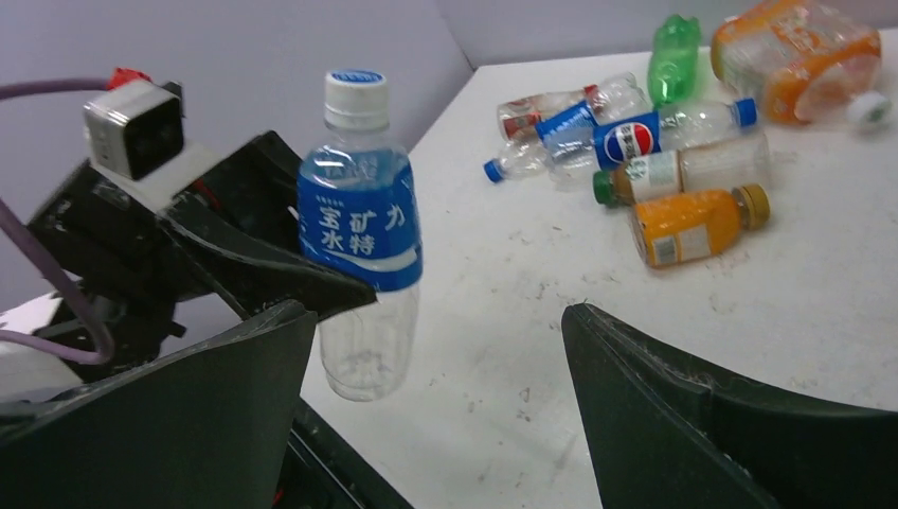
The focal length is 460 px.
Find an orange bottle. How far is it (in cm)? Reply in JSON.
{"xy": [690, 225], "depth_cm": 42.4}
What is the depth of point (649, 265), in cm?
46.1
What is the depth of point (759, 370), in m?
0.366
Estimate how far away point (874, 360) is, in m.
0.334
